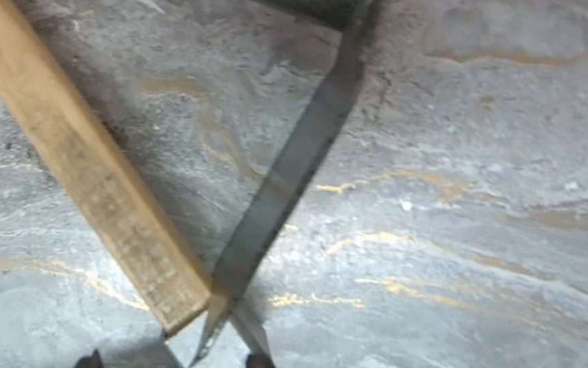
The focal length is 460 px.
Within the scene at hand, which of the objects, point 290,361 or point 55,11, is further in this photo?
point 290,361

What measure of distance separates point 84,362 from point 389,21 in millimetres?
148

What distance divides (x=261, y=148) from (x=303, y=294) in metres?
0.06

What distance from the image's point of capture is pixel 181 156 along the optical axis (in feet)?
0.61

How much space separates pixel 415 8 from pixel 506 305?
111 millimetres

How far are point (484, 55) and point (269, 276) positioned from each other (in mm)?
113

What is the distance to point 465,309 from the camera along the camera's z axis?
0.21 meters

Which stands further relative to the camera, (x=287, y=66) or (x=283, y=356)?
(x=283, y=356)

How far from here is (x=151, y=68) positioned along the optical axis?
17.6cm

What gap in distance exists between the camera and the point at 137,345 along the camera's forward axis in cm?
20.5

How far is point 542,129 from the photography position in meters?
0.19

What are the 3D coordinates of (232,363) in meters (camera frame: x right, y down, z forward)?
(-0.025, 0.061, 0.174)

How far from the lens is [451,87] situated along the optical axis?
18.5cm

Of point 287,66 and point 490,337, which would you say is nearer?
point 287,66

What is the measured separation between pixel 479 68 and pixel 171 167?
121mm

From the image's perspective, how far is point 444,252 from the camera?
0.657 ft

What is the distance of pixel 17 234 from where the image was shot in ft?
0.62

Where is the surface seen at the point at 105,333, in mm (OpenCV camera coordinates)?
(-87, 64, 203)

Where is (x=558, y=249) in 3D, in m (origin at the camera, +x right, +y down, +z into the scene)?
(0.092, 0.020, 0.202)

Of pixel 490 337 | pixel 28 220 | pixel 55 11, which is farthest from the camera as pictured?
pixel 490 337

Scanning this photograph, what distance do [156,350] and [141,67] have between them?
0.12 meters

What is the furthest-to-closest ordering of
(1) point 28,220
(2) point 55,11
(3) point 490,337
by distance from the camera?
(3) point 490,337 → (1) point 28,220 → (2) point 55,11

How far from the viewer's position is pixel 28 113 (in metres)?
0.15
